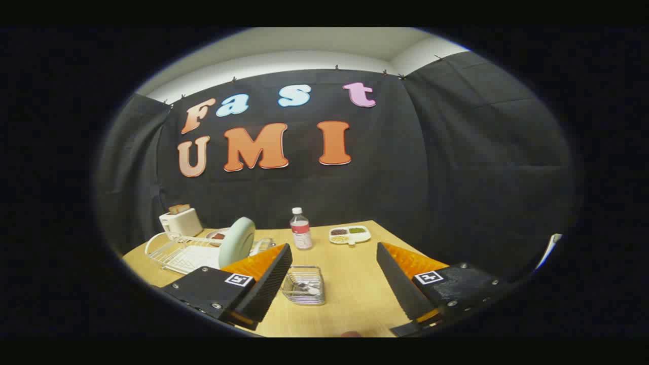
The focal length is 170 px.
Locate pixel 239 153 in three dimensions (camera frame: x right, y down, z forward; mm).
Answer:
(-466, -213, 767)

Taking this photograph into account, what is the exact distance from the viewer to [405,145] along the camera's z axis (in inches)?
30.96

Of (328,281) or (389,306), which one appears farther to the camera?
(328,281)

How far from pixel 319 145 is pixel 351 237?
0.51 metres

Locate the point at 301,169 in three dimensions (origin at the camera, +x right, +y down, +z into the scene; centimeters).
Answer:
(-12.7, -11.3, 79.8)

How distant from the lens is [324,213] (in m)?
0.83

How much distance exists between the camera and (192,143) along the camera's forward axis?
72.2cm

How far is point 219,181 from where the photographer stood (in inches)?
30.18

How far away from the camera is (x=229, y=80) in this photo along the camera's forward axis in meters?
0.70

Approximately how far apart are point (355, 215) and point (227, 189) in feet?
2.29

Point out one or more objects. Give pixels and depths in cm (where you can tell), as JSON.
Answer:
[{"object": "white wire dish rack", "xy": [178, 252]}, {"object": "small wire basket", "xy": [303, 285]}, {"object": "clear bottle", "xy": [301, 229]}, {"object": "small dish", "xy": [217, 236], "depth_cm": 61.9}, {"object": "white toaster", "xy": [180, 221]}, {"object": "wooden table", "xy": [355, 284], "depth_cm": 34.7}]

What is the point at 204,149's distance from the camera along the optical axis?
2.417ft

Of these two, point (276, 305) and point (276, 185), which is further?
point (276, 185)

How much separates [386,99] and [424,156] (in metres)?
0.43

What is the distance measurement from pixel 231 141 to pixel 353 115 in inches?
26.53

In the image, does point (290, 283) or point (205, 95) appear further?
point (205, 95)

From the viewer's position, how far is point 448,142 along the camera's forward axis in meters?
0.63

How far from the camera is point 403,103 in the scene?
30.06 inches
